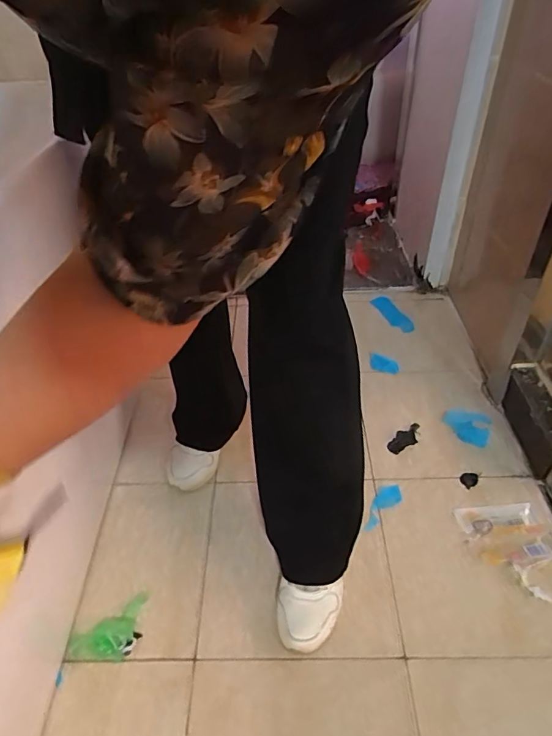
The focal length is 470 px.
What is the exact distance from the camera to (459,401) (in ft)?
3.30

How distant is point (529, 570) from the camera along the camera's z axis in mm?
728

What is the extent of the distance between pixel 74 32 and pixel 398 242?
1450mm

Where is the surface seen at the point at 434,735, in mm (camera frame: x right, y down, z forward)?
(198, 460, 584)

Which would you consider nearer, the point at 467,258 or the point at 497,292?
the point at 497,292

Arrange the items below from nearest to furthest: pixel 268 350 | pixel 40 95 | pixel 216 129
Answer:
pixel 216 129 → pixel 268 350 → pixel 40 95

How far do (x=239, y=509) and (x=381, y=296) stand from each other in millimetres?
779

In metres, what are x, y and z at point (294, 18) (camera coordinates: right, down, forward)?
(0.006, -0.124, 0.165)

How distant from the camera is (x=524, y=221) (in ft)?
3.35

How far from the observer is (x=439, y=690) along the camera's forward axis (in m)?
0.62

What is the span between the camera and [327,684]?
639 mm

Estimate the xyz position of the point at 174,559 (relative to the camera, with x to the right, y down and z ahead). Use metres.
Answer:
(-0.171, 0.323, 0.785)

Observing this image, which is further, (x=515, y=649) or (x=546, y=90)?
(x=546, y=90)

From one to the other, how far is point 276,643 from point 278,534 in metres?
0.16

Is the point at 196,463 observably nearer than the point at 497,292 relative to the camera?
Yes

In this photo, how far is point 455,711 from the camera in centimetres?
60.5

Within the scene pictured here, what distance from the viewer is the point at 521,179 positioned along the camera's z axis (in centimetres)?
106.3

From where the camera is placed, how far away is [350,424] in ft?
2.09

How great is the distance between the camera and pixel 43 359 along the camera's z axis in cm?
26.9

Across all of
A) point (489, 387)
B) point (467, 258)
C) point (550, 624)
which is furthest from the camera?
point (467, 258)

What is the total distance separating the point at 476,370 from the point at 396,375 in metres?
0.20

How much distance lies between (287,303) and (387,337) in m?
0.69

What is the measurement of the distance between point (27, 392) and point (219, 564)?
0.59 meters
